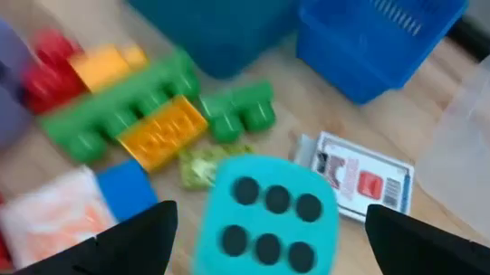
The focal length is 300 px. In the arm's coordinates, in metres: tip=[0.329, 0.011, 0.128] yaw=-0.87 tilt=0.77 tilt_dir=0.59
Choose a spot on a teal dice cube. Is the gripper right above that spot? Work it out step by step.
Teal dice cube: at (267, 226)
Where the gripper would land: (252, 239)
Gap right in the image ~ 0.008 m
Gap up in the image ~ 0.008 m
Image right, in the arm's axes = (cos(yaw), sin(yaw)) = (cos(-0.87), sin(-0.87)) = (0.645, -0.764)
Image up, in the arm's axes = (-sin(yaw), cos(yaw)) = (0.764, 0.645)
Move = gap right * image right + gap up * image up = 0.008 * (0.645, -0.764) + 0.008 * (0.764, 0.645) = (0.011, -0.001) m
Target = tip + move = (0.329, 0.011) + (0.011, -0.001) = (0.340, 0.010) m
Length of the move = sqrt(0.011**2 + (-0.001)**2) = 0.011 m
Lined up (within 0.02 m)? 0.011 < 0.02, so yes
